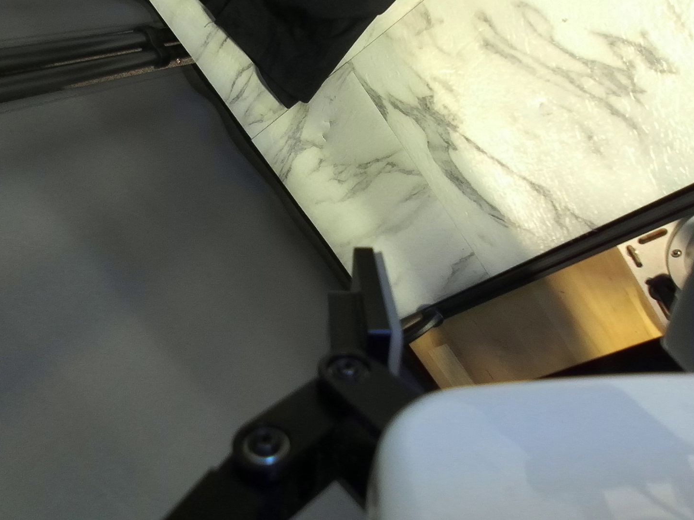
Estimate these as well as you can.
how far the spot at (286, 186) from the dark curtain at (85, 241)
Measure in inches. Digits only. 11.6
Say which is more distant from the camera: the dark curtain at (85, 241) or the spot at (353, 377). dark curtain at (85, 241)
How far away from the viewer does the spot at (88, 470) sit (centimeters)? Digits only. 34.1
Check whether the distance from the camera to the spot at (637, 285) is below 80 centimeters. Yes
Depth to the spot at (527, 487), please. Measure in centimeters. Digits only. 6.8
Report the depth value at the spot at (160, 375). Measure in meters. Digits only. 0.423
